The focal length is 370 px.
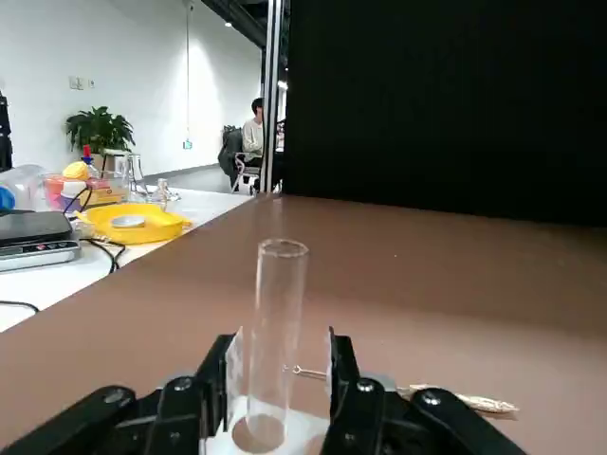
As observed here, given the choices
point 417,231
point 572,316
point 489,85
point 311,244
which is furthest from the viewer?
point 489,85

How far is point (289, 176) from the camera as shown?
4.199 feet

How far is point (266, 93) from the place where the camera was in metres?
1.185

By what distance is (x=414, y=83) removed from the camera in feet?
3.721

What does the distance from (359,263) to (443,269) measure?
15.2 cm

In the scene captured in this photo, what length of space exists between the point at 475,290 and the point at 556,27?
0.925m

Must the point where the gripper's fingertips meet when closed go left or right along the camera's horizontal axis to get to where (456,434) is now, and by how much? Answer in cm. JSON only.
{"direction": "right", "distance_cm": 4.4}

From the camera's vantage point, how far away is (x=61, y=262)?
0.572 metres

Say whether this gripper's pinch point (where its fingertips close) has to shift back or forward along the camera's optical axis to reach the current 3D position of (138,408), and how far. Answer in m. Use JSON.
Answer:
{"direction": "back", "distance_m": 0.050}

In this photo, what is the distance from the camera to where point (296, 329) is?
17.3 centimetres

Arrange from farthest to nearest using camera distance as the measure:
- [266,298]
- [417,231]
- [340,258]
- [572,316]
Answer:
[417,231], [340,258], [572,316], [266,298]

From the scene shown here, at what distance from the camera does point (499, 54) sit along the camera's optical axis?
3.526 feet

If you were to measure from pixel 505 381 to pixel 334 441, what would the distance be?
1.160 ft

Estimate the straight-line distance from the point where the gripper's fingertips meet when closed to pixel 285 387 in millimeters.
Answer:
53

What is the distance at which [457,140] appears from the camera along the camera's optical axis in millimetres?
1148

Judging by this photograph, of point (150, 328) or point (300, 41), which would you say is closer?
point (150, 328)

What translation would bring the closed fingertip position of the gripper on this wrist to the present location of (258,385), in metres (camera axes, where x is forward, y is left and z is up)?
(0.038, 0.017, -0.030)

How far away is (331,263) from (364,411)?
0.555m

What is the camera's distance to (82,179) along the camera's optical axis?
2.882ft

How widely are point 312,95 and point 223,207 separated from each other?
479 mm

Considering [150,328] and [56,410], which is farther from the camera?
[150,328]

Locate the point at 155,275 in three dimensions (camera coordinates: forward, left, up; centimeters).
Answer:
(54.1, 22.1, -6.3)

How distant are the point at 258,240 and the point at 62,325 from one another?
1.333ft

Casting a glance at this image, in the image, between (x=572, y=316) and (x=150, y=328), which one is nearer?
(x=150, y=328)

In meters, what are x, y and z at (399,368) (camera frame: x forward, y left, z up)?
(0.365, -0.094, -0.135)

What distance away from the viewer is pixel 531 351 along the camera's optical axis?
0.412m

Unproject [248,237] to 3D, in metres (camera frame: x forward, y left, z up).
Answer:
(0.765, 0.117, -0.010)
